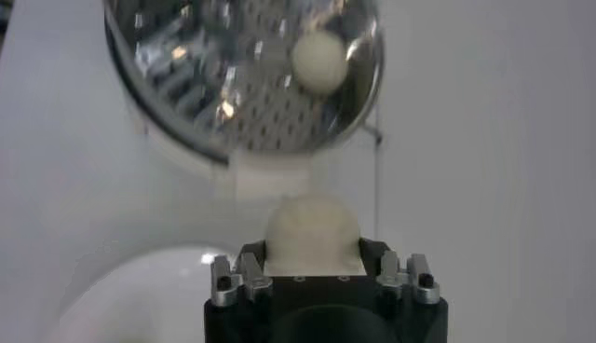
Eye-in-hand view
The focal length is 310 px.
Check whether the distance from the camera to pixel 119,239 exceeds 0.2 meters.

Yes

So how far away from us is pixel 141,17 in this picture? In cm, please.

Roughly 31.1 centimeters.

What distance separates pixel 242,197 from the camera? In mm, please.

Looks like 289 millimeters.

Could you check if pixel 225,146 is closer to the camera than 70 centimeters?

Yes

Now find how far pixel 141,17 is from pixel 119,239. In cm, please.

My estimate is 27.2 centimeters.

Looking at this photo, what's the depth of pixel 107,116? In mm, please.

Approximately 418 millimeters.

